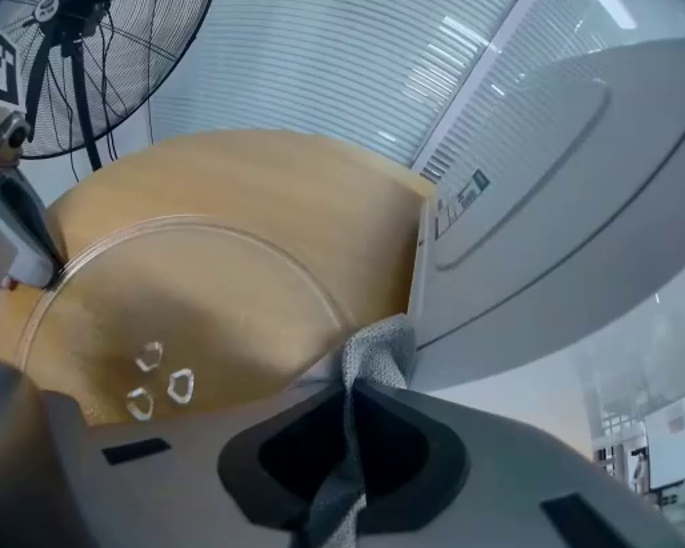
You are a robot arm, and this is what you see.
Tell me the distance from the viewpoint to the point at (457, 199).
167 mm.
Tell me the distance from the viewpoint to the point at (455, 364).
77 mm.
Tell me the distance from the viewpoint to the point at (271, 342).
119 mm.
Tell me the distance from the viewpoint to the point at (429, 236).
191 mm.
